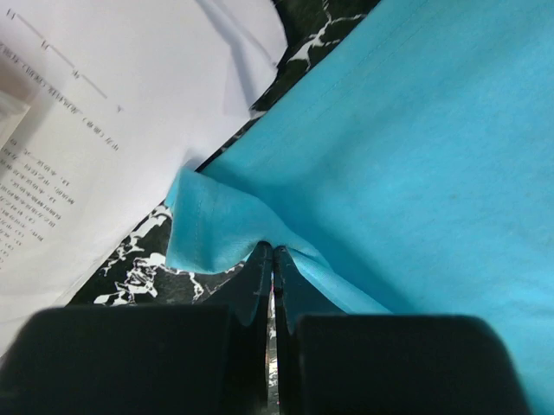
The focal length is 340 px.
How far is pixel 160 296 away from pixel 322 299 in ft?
0.57

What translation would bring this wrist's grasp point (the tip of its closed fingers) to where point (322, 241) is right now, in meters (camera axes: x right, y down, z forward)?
(0.026, -0.003, 0.033)

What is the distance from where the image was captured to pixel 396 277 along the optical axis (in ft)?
0.64

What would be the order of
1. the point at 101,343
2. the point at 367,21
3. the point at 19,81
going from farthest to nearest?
the point at 19,81, the point at 367,21, the point at 101,343

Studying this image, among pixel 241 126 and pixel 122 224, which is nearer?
pixel 241 126

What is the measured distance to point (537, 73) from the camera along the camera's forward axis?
0.13m

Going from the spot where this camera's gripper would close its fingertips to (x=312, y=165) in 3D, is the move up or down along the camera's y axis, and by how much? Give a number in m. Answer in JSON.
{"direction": "up", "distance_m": 0.040}

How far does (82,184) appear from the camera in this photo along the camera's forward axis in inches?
6.89

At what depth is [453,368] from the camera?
0.100ft

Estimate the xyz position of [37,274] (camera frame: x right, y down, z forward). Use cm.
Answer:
(-15.4, 4.1, 21.4)

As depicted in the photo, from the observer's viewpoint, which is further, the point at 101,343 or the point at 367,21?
the point at 367,21

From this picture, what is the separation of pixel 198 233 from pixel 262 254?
0.04 metres

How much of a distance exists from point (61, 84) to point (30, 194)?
7.3 centimetres

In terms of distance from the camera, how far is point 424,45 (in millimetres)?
127

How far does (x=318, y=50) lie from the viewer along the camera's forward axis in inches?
5.21

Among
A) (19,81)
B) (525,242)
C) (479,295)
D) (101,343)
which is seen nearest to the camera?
(101,343)

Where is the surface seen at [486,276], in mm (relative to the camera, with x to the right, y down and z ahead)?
(117, 37, 189)

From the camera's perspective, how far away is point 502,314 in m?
0.20

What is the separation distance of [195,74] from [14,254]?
0.18 meters

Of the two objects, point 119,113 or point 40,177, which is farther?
point 40,177

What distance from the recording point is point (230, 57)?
124 millimetres

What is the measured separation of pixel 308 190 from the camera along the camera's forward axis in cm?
16.5

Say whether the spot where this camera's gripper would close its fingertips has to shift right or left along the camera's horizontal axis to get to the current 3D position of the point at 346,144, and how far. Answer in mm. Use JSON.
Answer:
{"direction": "right", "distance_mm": 32}

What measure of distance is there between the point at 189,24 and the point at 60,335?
0.12 metres

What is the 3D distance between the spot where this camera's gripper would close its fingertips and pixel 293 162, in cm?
4.3

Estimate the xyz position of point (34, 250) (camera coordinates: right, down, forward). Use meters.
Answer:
(-0.150, 0.024, 0.205)
